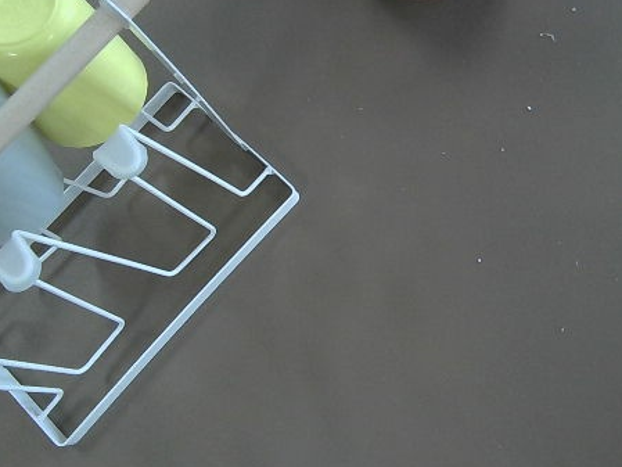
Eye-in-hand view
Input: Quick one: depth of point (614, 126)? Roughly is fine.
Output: Roughly 0.41m.
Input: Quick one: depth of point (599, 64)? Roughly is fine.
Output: Roughly 0.43m.
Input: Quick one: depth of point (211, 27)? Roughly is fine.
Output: Roughly 0.49m.
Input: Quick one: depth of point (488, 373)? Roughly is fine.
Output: Roughly 0.39m.
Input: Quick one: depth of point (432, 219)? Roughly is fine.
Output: Roughly 0.42m.
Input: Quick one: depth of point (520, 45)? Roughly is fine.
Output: Roughly 0.44m.
